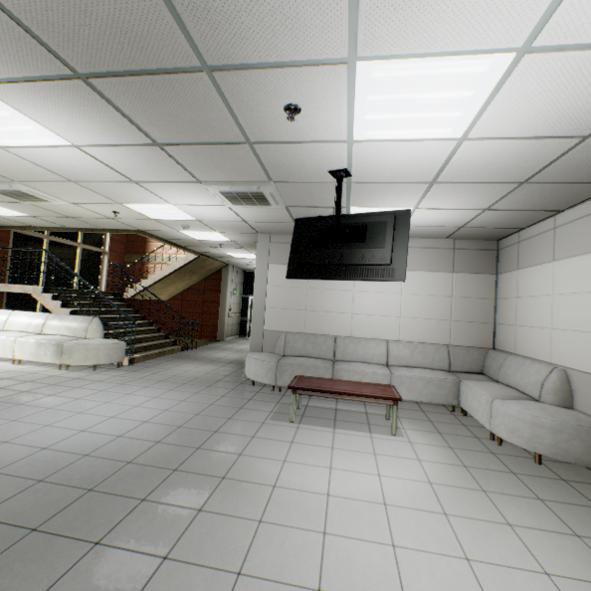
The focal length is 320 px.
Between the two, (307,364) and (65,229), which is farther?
(65,229)

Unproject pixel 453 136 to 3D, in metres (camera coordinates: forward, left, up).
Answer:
(2.83, -1.41, 1.42)

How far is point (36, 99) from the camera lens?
268 centimetres

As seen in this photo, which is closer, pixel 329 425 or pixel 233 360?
pixel 329 425

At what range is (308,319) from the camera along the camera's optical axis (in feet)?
23.0

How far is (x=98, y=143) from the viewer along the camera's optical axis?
3405 mm

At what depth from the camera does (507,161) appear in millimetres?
3220

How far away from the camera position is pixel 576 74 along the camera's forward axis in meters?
2.03

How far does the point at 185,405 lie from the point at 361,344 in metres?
3.57

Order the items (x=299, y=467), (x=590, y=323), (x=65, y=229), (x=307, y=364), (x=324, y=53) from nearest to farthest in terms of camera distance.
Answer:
(x=324, y=53)
(x=299, y=467)
(x=590, y=323)
(x=307, y=364)
(x=65, y=229)

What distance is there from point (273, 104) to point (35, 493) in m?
3.73

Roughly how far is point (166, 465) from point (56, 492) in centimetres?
90

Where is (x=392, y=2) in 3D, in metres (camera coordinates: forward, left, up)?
(1.63, -0.50, 1.52)

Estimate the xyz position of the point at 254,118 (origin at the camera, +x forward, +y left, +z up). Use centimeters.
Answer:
(276, 36, 154)

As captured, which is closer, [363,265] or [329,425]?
[363,265]

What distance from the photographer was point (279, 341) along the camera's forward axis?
6914mm

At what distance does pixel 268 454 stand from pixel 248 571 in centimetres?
159

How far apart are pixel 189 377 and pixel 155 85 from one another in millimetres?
5727

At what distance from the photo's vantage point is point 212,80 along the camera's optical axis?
7.61 feet

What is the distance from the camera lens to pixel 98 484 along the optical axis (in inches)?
111

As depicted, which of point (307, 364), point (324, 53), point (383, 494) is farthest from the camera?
point (307, 364)

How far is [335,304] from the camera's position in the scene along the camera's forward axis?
6.95 m

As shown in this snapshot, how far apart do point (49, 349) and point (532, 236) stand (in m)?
9.52
